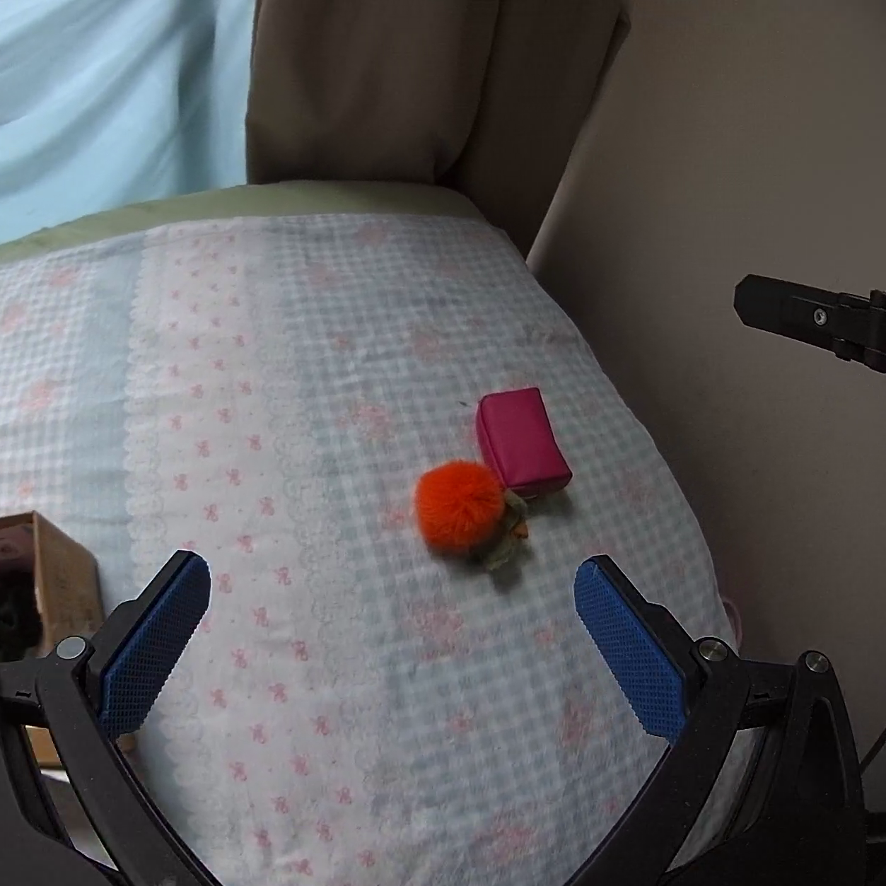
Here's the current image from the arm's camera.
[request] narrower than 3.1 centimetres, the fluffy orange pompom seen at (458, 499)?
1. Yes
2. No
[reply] 2
